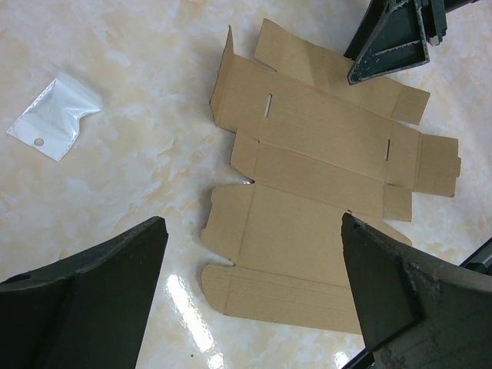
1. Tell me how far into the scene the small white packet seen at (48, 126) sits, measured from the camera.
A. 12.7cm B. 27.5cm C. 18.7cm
B. 27.5cm
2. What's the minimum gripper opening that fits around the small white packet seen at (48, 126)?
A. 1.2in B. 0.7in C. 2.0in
C. 2.0in
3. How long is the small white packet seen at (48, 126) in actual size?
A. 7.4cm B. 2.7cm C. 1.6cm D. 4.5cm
A. 7.4cm
